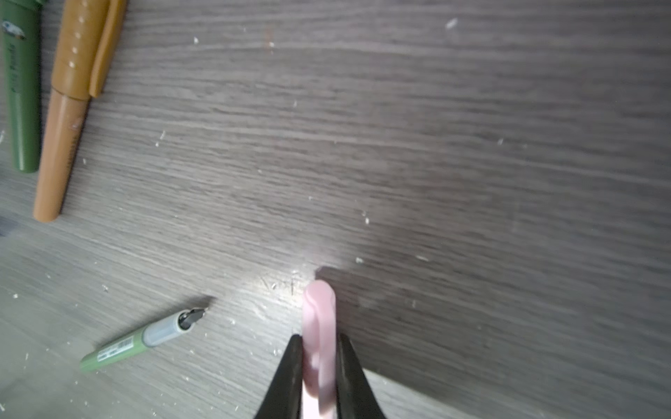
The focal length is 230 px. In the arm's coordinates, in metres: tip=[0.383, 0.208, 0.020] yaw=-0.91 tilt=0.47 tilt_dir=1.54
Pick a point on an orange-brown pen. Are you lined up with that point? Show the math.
Orange-brown pen: pixel (92, 18)
Going straight down, the gripper lands at: (317, 345)
Gap right in the image ≈ -0.092 m
Gap up in the image ≈ 0.121 m
Image right, in the arm's axes = (cos(yaw), sin(yaw)) = (cos(-0.91), sin(-0.91)) = (0.614, -0.790)
Image up, in the arm's axes = (-sin(yaw), cos(yaw)) = (0.790, 0.614)
Move = gap right * image right + gap up * image up = -0.092 * (0.614, -0.790) + 0.121 * (0.790, 0.614) = (0.039, 0.147) m
Target = tip + move = (0.383, 0.208) + (0.039, 0.147) = (0.422, 0.355) m
Length of the move = sqrt(0.039^2 + 0.147^2) = 0.152 m
Lined up (within 0.02 m)? 0.152 >= 0.02, so no
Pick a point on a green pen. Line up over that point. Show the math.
Green pen: pixel (178, 323)
Going straight down, the gripper lands at: (317, 345)
Gap right in the image ≈ -0.068 m
Gap up in the image ≈ -0.003 m
Image right, in the arm's axes = (cos(yaw), sin(yaw)) = (cos(-0.91), sin(-0.91)) = (0.614, -0.790)
Image up, in the arm's axes = (-sin(yaw), cos(yaw)) = (0.790, 0.614)
Move = gap right * image right + gap up * image up = -0.068 * (0.614, -0.790) + (-0.003) * (0.790, 0.614) = (-0.044, 0.052) m
Target = tip + move = (0.383, 0.208) + (-0.044, 0.052) = (0.339, 0.260) m
Length of the move = sqrt((-0.044)^2 + 0.052^2) = 0.068 m
Lined up to begin with (within 0.02 m)? 0.068 >= 0.02, so no
